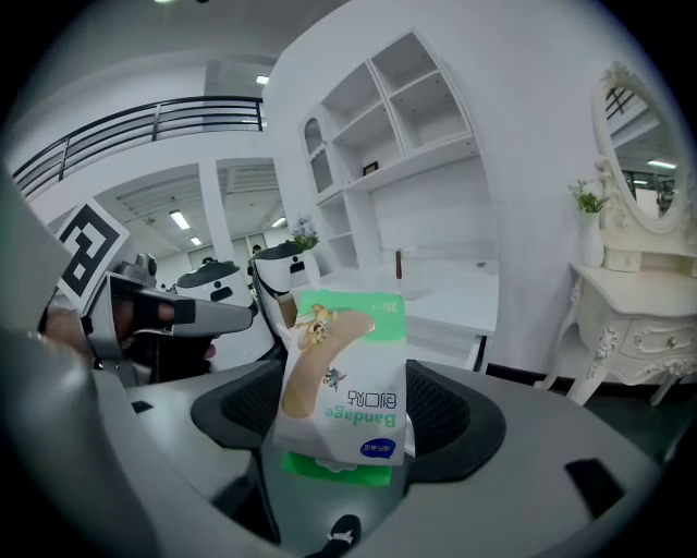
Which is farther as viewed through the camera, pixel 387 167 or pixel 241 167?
pixel 241 167

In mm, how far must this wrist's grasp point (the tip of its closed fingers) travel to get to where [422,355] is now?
419

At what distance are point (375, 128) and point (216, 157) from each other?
2.010 m

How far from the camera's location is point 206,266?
96.9 cm

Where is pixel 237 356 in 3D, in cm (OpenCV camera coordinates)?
(-82.8, 58.5, 105.0)

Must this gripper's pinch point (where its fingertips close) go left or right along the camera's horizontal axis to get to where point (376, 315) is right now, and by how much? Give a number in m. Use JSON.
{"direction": "right", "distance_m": 0.024}

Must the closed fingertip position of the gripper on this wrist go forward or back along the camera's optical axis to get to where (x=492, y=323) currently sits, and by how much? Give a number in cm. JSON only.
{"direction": "forward", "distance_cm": 17.9}

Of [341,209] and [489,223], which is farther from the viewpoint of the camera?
[341,209]

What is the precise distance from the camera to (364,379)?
0.250ft

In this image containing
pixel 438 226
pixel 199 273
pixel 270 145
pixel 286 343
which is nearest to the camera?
pixel 286 343

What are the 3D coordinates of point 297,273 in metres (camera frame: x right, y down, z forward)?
(-0.444, -0.061, 1.445)

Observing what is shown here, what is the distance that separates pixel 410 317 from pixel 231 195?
3.852 meters

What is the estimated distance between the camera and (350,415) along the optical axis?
67 mm

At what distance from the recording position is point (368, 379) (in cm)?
7.6

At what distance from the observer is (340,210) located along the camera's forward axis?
4.025ft

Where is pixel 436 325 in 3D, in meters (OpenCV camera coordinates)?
(0.217, 0.111, 0.366)

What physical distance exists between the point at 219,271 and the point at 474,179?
1.669m

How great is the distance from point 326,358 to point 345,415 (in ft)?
0.104

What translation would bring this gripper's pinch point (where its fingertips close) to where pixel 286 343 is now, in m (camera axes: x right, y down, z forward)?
(-0.209, 0.177, 0.445)

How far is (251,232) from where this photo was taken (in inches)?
161.43

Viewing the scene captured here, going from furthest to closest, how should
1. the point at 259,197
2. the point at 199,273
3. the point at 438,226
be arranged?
1. the point at 259,197
2. the point at 199,273
3. the point at 438,226

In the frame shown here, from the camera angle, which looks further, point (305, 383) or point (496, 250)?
point (496, 250)

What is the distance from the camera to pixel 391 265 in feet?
3.388

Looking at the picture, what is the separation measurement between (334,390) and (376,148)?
4.089 ft

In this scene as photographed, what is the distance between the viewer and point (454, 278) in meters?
0.571

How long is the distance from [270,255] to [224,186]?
2394 mm

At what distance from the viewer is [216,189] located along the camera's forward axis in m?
1.510
